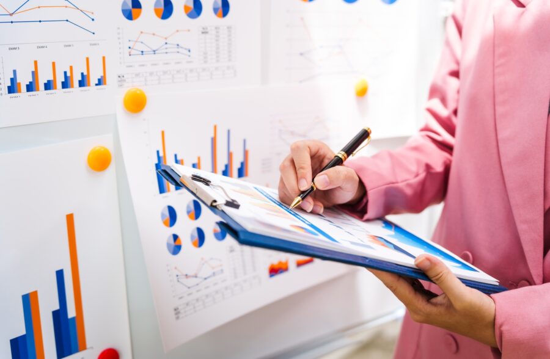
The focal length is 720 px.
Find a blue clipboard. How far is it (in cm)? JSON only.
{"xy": [311, 250], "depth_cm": 51.7}
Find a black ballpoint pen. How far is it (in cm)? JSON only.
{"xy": [338, 160], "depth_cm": 66.8}
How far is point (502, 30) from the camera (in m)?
0.665
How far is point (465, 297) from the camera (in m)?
0.582
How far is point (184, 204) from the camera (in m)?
0.752
